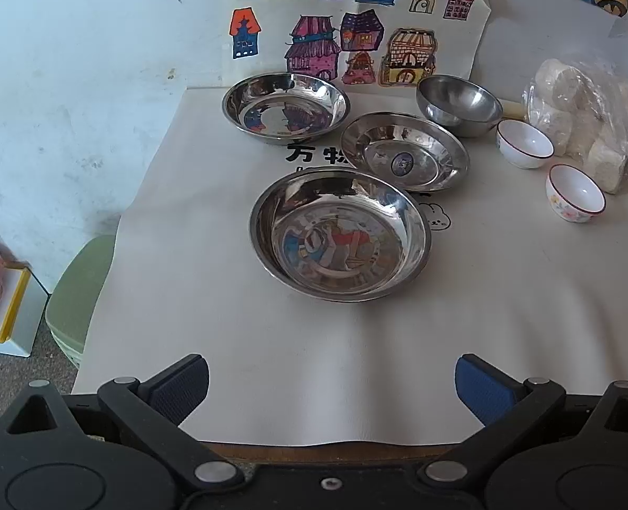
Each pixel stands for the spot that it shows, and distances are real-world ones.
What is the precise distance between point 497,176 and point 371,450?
372 mm

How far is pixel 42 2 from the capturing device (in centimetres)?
40.3

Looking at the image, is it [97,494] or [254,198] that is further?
[254,198]

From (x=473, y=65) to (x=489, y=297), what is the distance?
15.21 inches

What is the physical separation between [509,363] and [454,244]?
0.137 meters

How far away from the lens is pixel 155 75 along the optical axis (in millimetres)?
536

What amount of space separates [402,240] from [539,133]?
312 mm

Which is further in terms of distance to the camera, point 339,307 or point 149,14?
point 149,14

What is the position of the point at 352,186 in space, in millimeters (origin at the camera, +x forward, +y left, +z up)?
(403, -40, 71)

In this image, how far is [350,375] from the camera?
0.297 meters

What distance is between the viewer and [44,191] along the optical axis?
710 millimetres

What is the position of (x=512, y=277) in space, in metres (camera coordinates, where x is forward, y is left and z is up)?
(0.363, -0.202, -0.022)

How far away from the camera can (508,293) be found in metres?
0.351

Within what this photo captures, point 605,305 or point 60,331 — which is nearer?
point 605,305

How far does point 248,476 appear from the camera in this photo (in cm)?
5.8

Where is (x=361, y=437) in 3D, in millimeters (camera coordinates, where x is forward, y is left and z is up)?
(266, -34, -134)

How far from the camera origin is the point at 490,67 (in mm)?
521

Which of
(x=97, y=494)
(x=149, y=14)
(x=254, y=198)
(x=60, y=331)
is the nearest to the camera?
(x=97, y=494)

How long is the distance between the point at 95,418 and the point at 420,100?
0.515 metres

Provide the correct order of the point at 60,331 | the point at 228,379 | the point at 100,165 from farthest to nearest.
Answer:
the point at 100,165 > the point at 60,331 > the point at 228,379

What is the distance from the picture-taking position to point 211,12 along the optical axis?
0.464 metres

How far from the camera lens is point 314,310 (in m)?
0.333

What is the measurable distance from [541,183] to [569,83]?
0.510ft
